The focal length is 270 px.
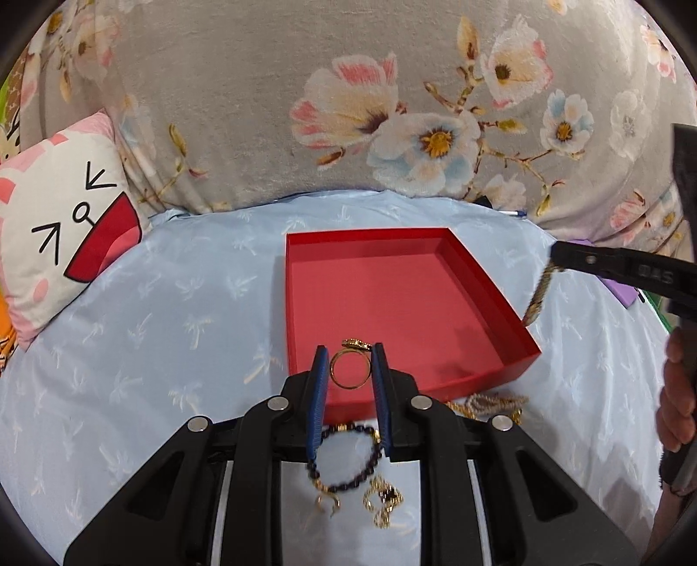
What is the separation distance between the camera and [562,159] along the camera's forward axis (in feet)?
1.357

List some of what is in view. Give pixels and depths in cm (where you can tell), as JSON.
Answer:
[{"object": "red box", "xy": [394, 244], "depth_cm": 38.9}, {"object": "gold ring", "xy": [350, 370]}, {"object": "empty red cardboard tray", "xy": [518, 331], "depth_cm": 24.9}]

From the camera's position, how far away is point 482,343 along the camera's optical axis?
28.4cm

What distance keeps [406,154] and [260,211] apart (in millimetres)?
291

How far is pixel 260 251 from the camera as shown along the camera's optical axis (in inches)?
15.26

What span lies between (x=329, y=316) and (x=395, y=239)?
0.513ft

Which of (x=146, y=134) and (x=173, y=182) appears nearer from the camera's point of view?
(x=146, y=134)

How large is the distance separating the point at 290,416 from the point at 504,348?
0.932 feet

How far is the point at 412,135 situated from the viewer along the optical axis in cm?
41.9

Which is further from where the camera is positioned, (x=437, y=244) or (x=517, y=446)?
(x=437, y=244)

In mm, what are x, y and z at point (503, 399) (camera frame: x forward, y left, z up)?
(217, -155, -117)

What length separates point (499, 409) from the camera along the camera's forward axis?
0.213m

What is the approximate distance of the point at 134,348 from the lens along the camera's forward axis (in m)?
0.237

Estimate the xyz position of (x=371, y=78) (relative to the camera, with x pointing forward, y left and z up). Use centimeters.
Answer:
(33.3, -3.6, 32.4)

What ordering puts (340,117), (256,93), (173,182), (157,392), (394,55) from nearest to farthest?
(157,392) → (394,55) → (256,93) → (340,117) → (173,182)

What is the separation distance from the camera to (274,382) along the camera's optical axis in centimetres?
23.7

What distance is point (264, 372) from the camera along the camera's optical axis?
24.4 centimetres

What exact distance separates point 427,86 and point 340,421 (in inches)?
18.94
